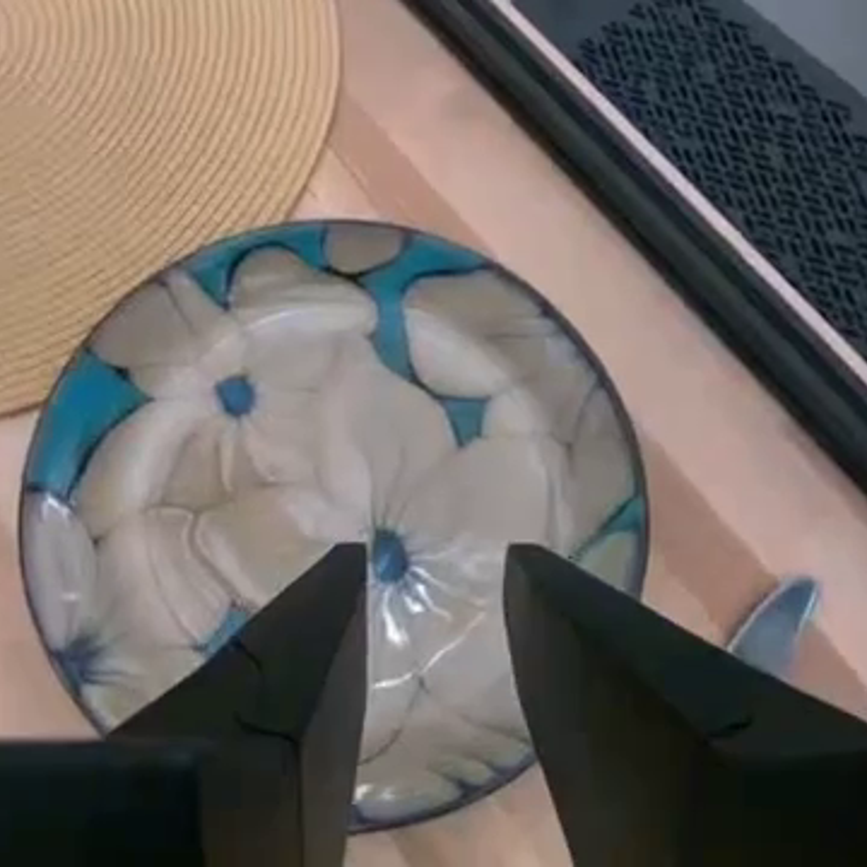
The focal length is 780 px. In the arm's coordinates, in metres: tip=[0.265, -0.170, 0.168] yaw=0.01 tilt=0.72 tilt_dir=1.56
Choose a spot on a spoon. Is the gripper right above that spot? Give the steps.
Spoon: at (771, 620)
Where the gripper would land: (385, 667)
Error right in the picture ~ 0.141 m
Error up in the picture ~ 0.017 m
Picture right, in the arm's axes = (cos(yaw), sin(yaw)) = (cos(0.01), sin(0.01)) = (1.000, 0.010)
Picture up, in the arm's axes = (-sin(yaw), cos(yaw)) = (-0.010, 1.000)
Move = error right * picture right + error up * picture up = 0.141 * (1.000, 0.010) + 0.017 * (-0.010, 1.000) = (0.141, 0.018) m
Target = tip + move = (0.265, -0.170) + (0.141, 0.018) = (0.406, -0.152) m
Length of the move = sqrt(0.141**2 + 0.018**2) = 0.142 m
Lined up (within 0.02 m)? 0.142 >= 0.02, so no
